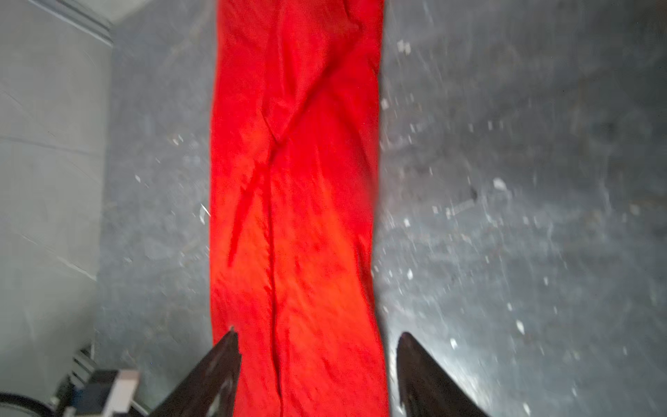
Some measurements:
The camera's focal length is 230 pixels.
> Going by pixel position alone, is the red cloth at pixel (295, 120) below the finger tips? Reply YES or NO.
NO
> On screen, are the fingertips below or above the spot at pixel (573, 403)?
above
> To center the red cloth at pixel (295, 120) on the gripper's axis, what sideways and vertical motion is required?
left: 26 millimeters, up: 49 millimeters
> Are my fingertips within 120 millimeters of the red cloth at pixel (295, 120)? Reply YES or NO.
NO
